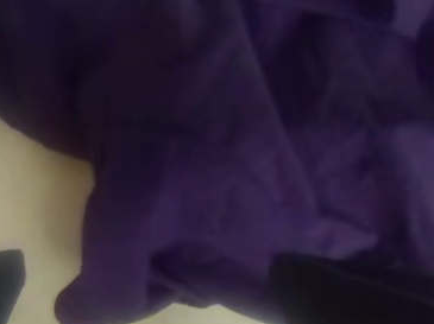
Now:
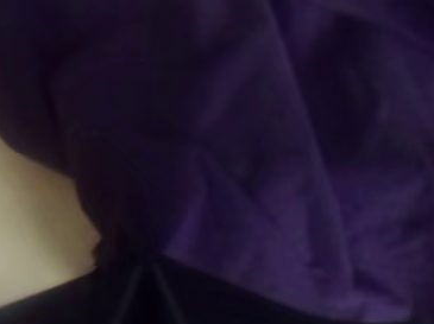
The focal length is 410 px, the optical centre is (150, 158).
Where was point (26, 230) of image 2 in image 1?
[63, 212]
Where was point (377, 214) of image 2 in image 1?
[333, 160]
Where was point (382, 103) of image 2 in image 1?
[332, 78]
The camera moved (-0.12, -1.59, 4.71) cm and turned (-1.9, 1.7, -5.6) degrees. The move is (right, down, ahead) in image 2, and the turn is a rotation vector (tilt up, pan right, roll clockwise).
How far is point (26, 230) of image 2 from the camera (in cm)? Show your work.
Same point in image 1: (63, 212)
Lens distortion: too large to triangulate
Depth by eye ≈ 18.6 cm
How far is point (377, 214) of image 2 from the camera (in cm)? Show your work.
Same point in image 1: (333, 160)
Lens distortion: too large to triangulate
Depth by eye ≈ 12.1 cm
